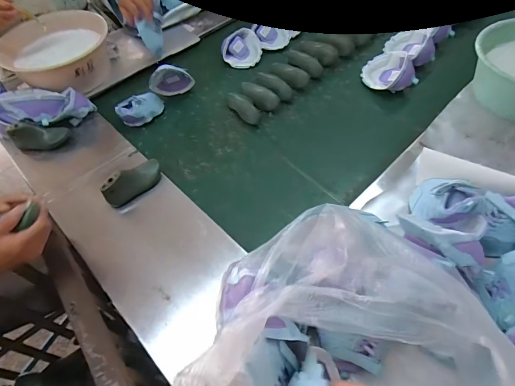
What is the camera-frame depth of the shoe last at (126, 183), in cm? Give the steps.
Edge pixels: (104, 197), (159, 165)
Physical size across the line of sight ≈ 14.2 cm
Size in the image = sqrt((159 - 104)^2 + (197 - 165)^2) = 64 px
Focal length ≈ 340 px
Depth = focal length * physical size / size in the image = 340 * 14.2 / 64 = 75.4 cm
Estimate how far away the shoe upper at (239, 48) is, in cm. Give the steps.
Edge pixels: (220, 50), (262, 50)
Physical size across the line of sight ≈ 13.2 cm
Size in the image = 262 - 220 = 42 px
Depth = focal length * physical size / size in the image = 340 * 13.2 / 42 = 106.9 cm
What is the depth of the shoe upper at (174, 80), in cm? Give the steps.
Edge pixels: (148, 81), (195, 81)
Physical size across the line of sight ≈ 13.5 cm
Size in the image = 195 - 148 = 47 px
Depth = focal length * physical size / size in the image = 340 * 13.5 / 47 = 97.7 cm
